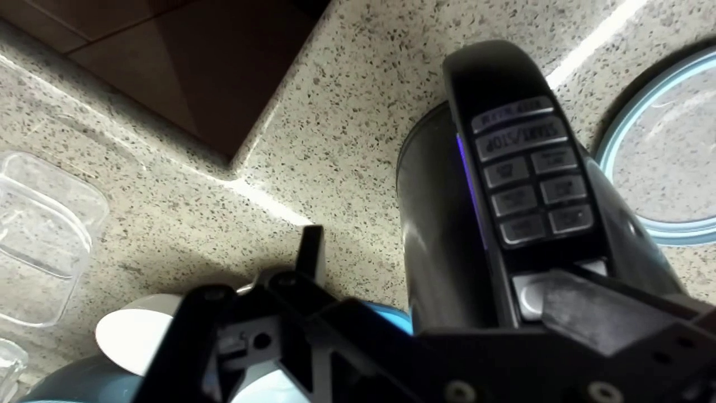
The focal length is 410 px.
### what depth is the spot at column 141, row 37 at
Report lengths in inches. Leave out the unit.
19.7

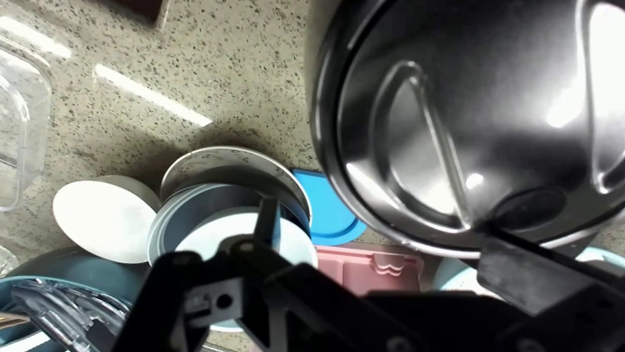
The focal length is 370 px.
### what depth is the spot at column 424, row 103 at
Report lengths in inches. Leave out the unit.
4.2

